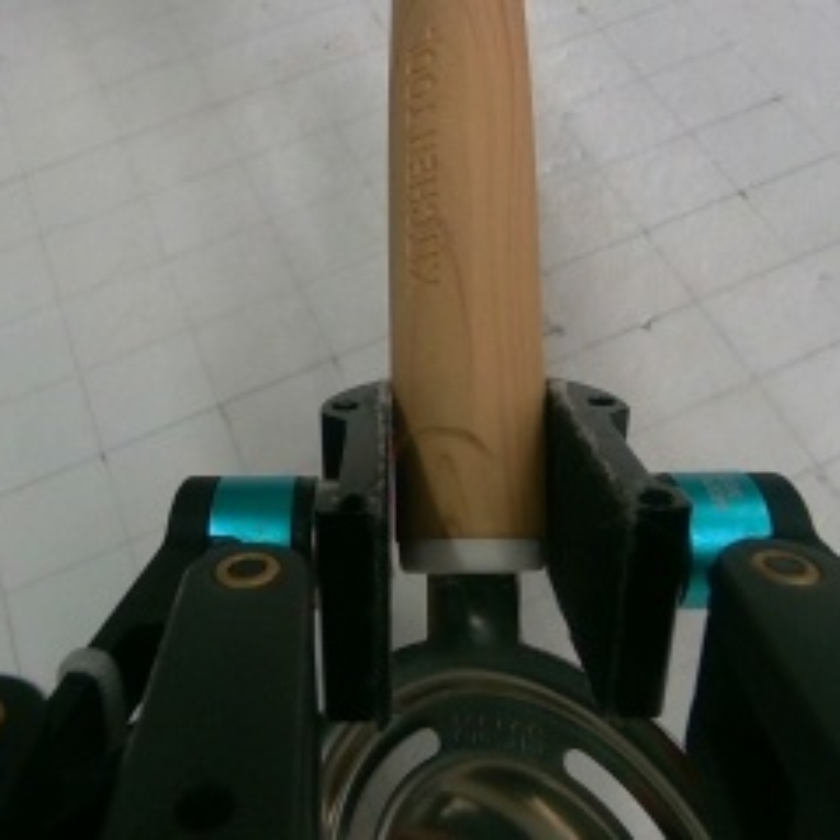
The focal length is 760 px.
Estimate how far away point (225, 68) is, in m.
0.190
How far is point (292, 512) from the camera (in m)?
0.076
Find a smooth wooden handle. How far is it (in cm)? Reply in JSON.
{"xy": [463, 187], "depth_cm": 9.1}
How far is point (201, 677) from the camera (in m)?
0.055
